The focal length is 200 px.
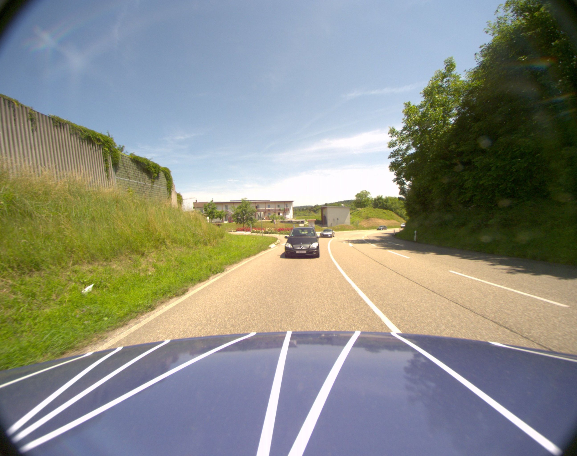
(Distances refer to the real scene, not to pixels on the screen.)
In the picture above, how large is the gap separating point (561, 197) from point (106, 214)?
20.0 meters

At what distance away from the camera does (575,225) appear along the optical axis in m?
8.79

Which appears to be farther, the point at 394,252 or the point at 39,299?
the point at 394,252

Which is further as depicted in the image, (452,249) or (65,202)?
(452,249)

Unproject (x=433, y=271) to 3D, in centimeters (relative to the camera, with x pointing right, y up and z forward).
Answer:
(595, -169, 837)

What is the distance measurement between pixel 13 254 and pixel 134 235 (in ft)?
10.5

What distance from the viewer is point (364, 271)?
844 cm

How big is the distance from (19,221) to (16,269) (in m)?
1.71

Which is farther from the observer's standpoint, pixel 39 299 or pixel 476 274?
pixel 476 274

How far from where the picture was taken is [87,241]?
18.5 feet

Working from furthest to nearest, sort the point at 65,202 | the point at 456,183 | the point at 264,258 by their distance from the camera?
the point at 456,183 → the point at 264,258 → the point at 65,202

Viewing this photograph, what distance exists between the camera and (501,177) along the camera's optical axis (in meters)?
12.1

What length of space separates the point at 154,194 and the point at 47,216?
10.2m

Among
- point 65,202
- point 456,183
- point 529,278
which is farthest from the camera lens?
point 456,183

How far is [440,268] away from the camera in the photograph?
892cm

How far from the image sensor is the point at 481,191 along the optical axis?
14.0 metres

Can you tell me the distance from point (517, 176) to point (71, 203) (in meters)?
20.2

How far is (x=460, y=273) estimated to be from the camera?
806 centimetres

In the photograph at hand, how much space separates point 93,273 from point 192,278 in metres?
2.28

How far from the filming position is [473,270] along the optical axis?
8.48m

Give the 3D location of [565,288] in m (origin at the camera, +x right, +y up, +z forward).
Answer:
(8.17, -1.71, 6.00)

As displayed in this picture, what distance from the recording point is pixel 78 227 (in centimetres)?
588

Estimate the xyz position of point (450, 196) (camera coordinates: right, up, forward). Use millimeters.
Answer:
(14104, 2960, 17776)
